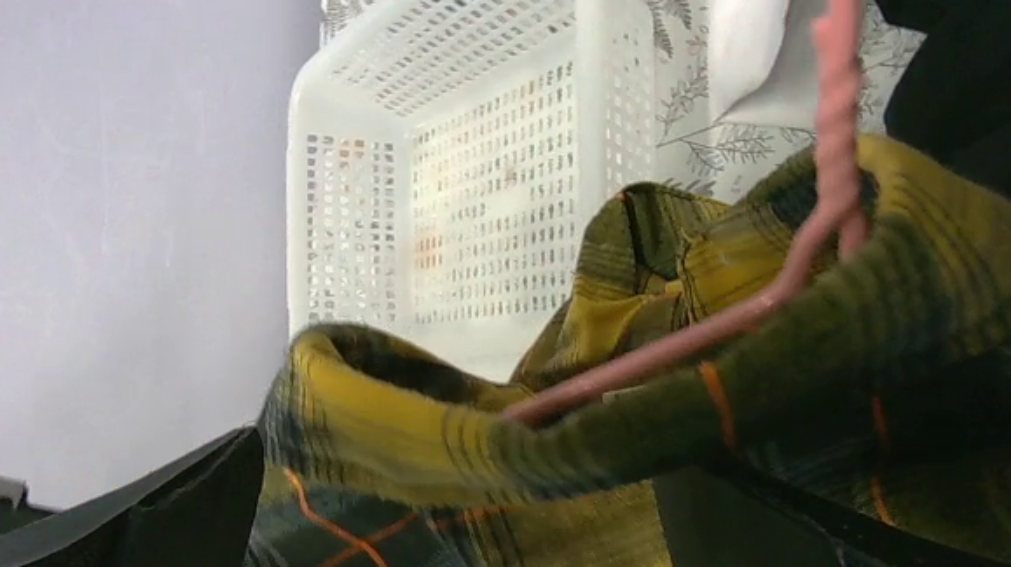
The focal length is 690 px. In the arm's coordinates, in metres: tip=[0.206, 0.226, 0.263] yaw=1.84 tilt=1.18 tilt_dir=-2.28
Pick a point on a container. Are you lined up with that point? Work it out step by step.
Container: pixel (472, 161)
Where the gripper would land, going straight down: (457, 445)
Gap right in the image: about -0.322 m, ignoring height (the point only appears right of the landing spot because of the viewpoint)
Gap up in the image: about 0.183 m
Image right, in the arm's axes = (cos(yaw), sin(yaw)) = (cos(1.84), sin(1.84)) = (-0.266, 0.964)
Image up, in the arm's axes = (-sin(yaw), cos(yaw)) = (-0.964, -0.266)
Move = gap right * image right + gap up * image up = -0.322 * (-0.266, 0.964) + 0.183 * (-0.964, -0.266) = (-0.091, -0.359) m
Target = tip + move = (0.206, 0.226) + (-0.091, -0.359) = (0.115, -0.133) m
Length of the move = sqrt((-0.091)^2 + (-0.359)^2) = 0.370 m
Lined up (within 0.02 m)? 0.370 >= 0.02, so no
